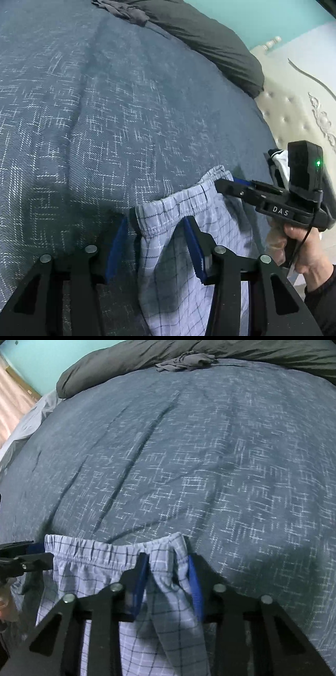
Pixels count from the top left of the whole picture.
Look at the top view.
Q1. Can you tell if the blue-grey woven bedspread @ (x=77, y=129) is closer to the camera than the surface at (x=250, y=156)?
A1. yep

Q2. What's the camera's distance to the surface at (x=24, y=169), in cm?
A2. 7.4

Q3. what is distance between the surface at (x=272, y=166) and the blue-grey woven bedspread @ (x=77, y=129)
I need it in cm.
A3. 62.9

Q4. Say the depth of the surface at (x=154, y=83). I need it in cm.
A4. 21.3

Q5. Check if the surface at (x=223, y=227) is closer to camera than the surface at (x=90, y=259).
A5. nope

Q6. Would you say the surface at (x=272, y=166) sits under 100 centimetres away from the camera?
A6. yep

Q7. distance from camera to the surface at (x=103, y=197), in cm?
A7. 11.0

